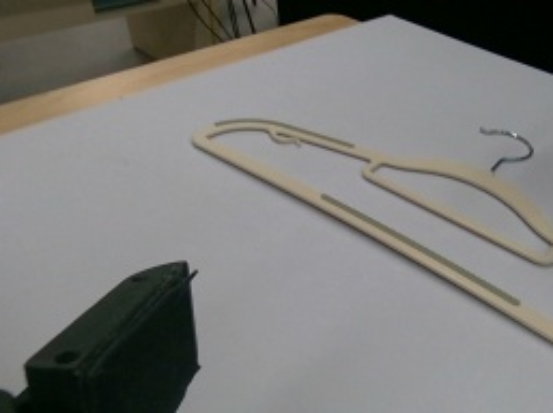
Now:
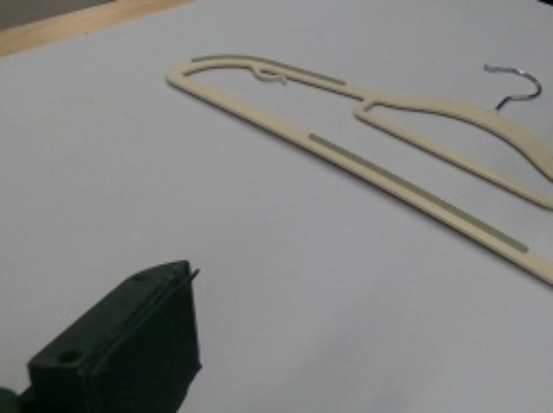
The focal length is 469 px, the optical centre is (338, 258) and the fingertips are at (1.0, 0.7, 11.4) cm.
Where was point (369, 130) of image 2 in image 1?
[376, 189]
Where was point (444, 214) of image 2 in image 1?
[441, 268]
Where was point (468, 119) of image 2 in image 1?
[464, 179]
